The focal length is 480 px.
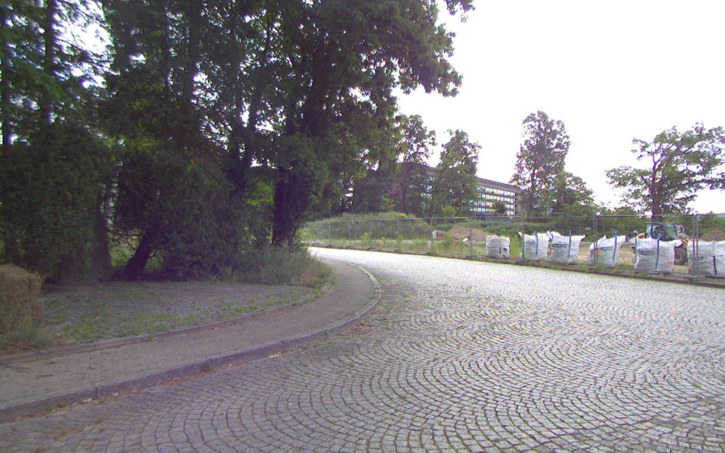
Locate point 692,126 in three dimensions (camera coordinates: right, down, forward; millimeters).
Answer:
(52459, -15252, 78950)

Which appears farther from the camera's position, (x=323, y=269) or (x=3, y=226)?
(x=323, y=269)

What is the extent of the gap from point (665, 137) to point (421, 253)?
72.7m

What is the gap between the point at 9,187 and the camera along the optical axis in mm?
8960

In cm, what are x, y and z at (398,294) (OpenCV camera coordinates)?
(84, 157, 1166)

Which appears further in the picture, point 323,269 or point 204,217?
point 323,269

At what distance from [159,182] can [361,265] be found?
343 inches

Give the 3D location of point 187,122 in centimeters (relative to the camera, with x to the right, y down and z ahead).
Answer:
(-441, -251, 1206)

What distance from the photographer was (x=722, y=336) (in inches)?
276

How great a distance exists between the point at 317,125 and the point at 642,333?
45.5ft

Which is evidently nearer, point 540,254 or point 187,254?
point 187,254

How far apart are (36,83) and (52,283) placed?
4823 millimetres

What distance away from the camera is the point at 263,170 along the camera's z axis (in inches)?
630

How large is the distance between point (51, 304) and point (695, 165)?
80951 mm

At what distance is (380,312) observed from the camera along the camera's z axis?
9.29m

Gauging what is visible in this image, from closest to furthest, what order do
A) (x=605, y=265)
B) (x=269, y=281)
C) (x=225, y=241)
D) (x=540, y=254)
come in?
(x=269, y=281) → (x=225, y=241) → (x=605, y=265) → (x=540, y=254)

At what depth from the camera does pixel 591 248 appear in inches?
750

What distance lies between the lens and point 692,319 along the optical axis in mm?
8403

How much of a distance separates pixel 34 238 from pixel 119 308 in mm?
2586

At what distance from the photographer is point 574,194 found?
262ft

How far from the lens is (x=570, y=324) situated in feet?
26.0

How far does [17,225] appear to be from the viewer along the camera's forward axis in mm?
8608

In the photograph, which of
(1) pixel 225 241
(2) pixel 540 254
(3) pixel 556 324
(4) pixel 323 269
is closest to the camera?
(3) pixel 556 324
